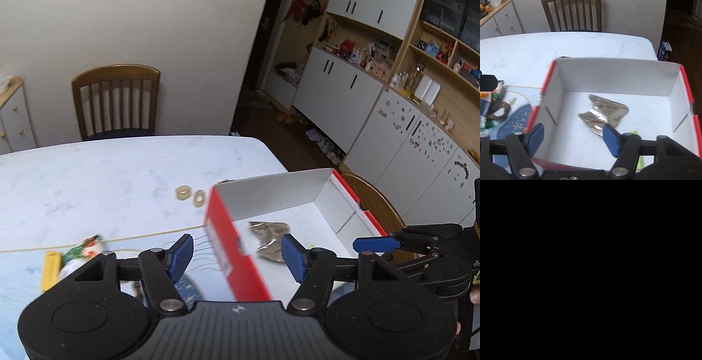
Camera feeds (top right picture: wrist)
Q1. Say which is nearer to the lens: pixel (611, 11) or the crumpled silver foil packet at (603, 113).
A1. the crumpled silver foil packet at (603, 113)

Q2. Which has more distance from the camera: pixel (700, 134) or pixel (567, 62)?
A2. pixel (567, 62)

Q3. Farther one, pixel (537, 38) or pixel (594, 70)?
A3. pixel (537, 38)

Q4. What's the depth to pixel (568, 68)?
A4. 34.9 cm

